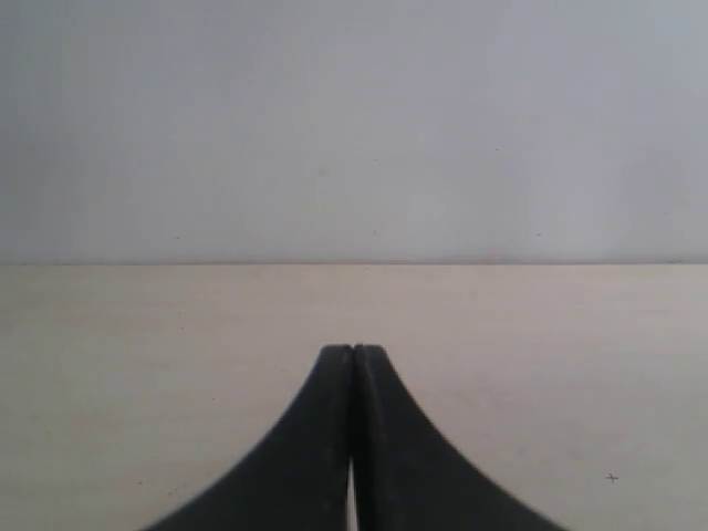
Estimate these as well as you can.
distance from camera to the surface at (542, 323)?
It's 63 centimeters away.
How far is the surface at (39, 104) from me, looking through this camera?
The depth is 58 centimeters.
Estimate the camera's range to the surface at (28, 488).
Close to 35 centimeters.
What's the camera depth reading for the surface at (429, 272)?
That's 73 centimeters.
